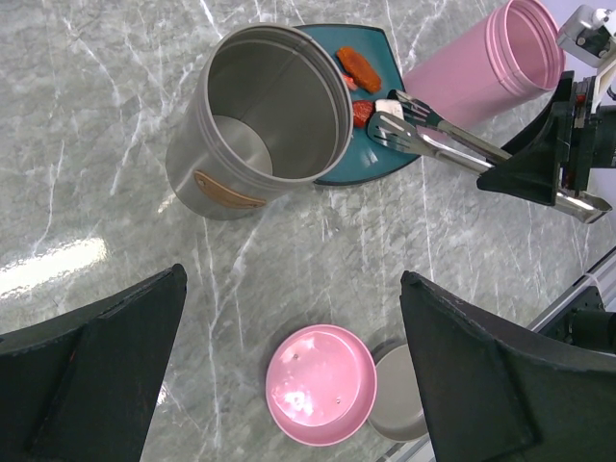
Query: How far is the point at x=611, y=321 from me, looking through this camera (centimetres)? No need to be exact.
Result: Approx. 55 centimetres
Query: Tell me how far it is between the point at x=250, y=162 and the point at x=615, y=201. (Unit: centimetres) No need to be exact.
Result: Approx. 75 centimetres
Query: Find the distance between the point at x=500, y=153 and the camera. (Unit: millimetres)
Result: Approx. 406 millimetres
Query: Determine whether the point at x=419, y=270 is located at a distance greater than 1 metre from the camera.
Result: No
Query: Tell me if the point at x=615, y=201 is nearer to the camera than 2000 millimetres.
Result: Yes
